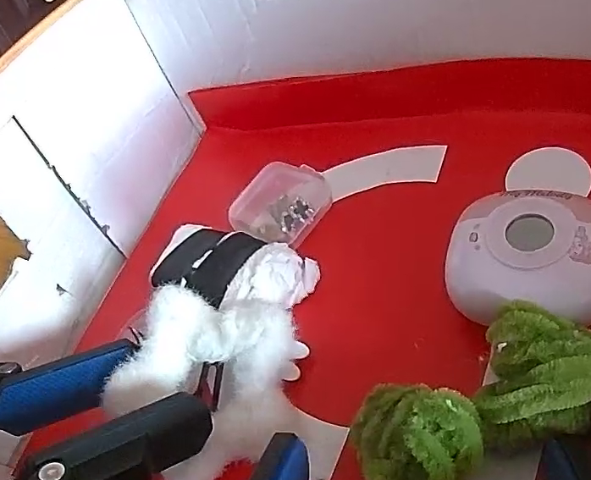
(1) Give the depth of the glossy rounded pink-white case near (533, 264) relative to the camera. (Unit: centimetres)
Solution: about 12.7 centimetres
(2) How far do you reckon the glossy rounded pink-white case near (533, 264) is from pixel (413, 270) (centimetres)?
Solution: about 5.0 centimetres
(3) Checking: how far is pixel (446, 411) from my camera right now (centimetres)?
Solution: about 10.5 centimetres
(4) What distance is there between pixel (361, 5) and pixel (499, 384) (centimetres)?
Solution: about 15.2 centimetres
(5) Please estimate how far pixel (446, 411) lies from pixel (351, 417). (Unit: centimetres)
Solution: about 4.6 centimetres
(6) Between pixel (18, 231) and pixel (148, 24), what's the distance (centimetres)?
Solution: about 11.4 centimetres
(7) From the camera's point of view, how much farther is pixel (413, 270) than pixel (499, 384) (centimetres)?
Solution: about 5.5 centimetres
